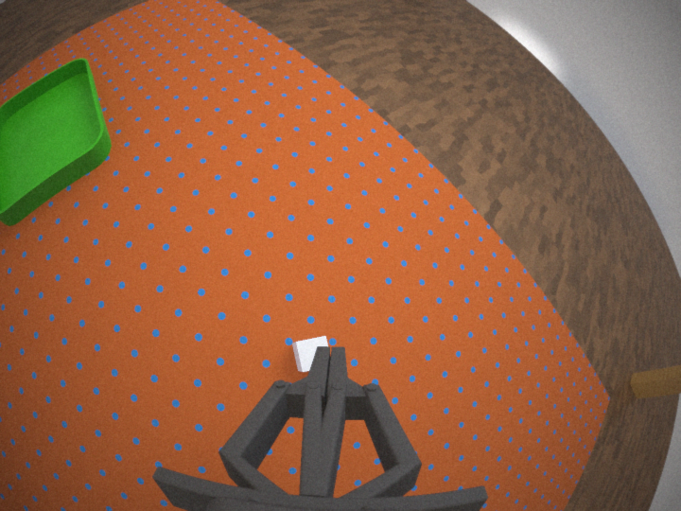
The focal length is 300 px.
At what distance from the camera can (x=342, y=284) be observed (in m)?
0.286

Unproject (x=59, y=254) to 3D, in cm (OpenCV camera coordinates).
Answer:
(-28.0, -0.1, 20.9)

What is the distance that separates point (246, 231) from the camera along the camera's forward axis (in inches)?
10.87

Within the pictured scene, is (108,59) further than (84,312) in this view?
Yes

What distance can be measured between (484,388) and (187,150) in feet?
1.380

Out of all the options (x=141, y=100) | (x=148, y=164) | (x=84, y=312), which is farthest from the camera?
(x=141, y=100)

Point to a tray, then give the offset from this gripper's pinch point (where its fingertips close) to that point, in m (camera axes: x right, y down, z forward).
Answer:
(49, 139), offset (-0.358, -0.203, 0.067)

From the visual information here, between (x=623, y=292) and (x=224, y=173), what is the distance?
2687 millimetres

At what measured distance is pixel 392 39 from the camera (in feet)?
5.452

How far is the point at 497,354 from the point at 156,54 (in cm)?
61.7

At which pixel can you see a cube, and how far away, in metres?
(307, 351), 0.232 metres

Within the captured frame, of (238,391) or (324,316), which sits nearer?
(238,391)

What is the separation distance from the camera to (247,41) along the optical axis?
37.1 cm

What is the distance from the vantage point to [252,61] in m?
0.356

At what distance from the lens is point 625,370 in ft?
4.453

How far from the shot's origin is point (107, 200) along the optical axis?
0.793 ft

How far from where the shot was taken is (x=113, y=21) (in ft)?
1.056

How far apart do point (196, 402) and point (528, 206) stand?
174.1 centimetres

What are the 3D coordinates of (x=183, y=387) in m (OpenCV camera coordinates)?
(-0.133, 0.111, 0.214)
